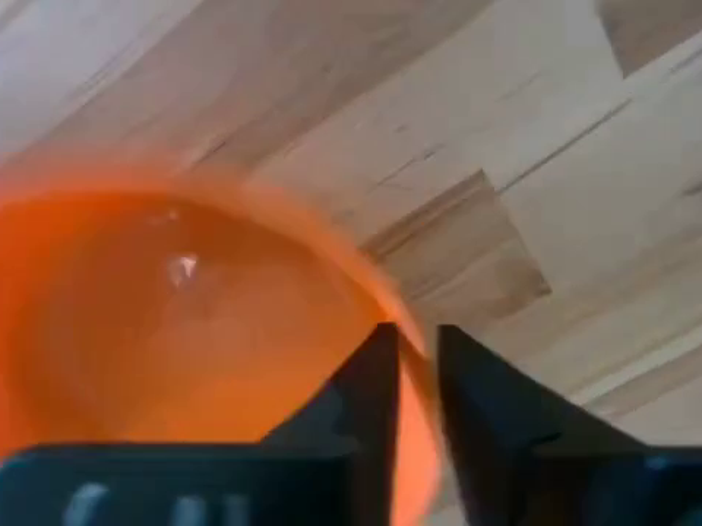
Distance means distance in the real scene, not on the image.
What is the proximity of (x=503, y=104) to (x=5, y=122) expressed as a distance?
0.435 feet

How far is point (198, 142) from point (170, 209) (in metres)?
0.021

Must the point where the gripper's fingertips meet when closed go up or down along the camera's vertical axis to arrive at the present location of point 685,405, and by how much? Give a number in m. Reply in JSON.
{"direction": "down", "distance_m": 0.035}

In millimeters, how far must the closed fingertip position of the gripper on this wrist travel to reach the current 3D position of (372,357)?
28

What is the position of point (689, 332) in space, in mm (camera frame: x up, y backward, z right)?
(-25, -159, 120)

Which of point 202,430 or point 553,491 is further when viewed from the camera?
point 202,430

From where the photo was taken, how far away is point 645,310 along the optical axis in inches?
6.09

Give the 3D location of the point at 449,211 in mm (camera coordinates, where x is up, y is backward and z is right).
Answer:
(16, -140, 30)

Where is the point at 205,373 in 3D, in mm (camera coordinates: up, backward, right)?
(-32, -139, -42)

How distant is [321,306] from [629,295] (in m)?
0.103

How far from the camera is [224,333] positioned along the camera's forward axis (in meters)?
0.135

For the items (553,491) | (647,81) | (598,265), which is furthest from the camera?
(598,265)

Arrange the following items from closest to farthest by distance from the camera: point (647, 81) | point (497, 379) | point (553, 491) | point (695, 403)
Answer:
point (553, 491) < point (497, 379) < point (647, 81) < point (695, 403)

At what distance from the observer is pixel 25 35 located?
4.75 inches

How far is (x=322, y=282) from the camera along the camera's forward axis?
0.133 metres

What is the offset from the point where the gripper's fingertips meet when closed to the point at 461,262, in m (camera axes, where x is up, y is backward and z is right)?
(0.020, -0.039, 0.018)

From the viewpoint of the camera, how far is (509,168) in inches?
5.31

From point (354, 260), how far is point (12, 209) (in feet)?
0.286

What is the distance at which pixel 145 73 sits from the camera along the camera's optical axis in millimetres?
124

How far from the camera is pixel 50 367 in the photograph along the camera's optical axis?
138 millimetres

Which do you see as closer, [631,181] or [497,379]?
[497,379]

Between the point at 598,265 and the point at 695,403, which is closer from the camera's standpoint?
the point at 598,265

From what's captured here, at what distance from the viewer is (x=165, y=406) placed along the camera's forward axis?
142mm

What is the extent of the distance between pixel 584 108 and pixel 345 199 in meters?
0.072

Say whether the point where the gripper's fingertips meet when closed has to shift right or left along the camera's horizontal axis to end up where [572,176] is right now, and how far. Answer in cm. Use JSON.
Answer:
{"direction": "right", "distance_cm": 4.8}

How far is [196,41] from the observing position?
12.1 centimetres

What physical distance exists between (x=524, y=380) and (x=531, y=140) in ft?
0.268
